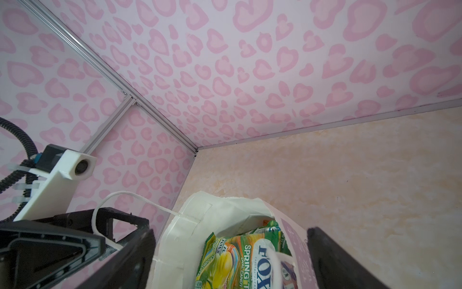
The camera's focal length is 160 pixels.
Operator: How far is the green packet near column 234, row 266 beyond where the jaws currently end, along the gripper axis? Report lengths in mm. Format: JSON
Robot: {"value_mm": 85}
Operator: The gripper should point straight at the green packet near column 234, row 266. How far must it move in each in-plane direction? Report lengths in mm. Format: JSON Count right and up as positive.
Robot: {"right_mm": 10, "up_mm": -185}
